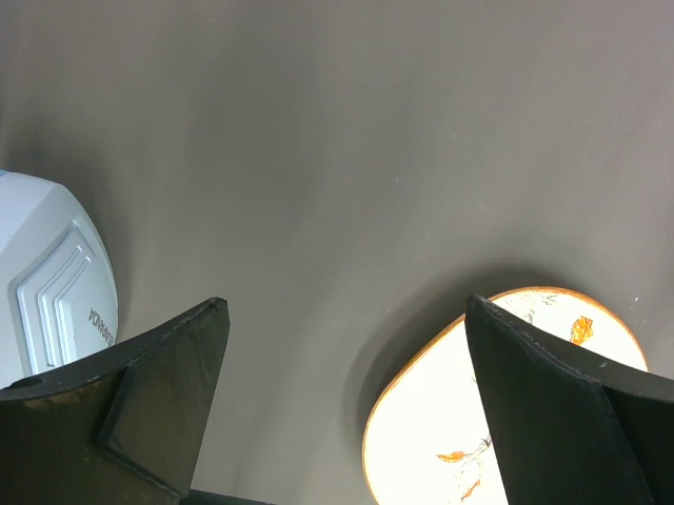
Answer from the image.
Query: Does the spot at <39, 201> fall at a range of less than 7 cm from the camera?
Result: no
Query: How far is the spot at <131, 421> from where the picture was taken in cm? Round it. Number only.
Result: 8
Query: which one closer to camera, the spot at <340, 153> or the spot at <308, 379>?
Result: spot at <340, 153>
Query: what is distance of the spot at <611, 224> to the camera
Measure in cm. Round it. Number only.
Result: 27
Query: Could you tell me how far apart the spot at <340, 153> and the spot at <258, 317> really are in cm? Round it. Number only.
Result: 11
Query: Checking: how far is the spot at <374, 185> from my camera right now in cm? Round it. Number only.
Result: 24
